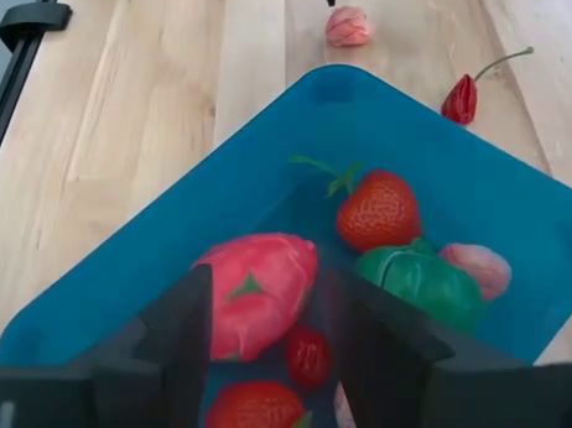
### Ignoring left-right and up-down, how far ahead of the fingers along the approach axis is the tub at <535, 218>? Roughly is fine. Say it as you would aloud.
Four centimetres

### For this frame, decide whether the end effector is aligned with the tub at <535, 218> to within 4 centimetres. Yes or no?
No

### So if I just push forward from here, do I pass within 4 centimetres of the strawberry at <378, 210>? Yes or no?
No

### Estimate how far from the lens the strawberry at <378, 210> is. Roughly is fine. Say it as you would aloud.
Eighteen centimetres

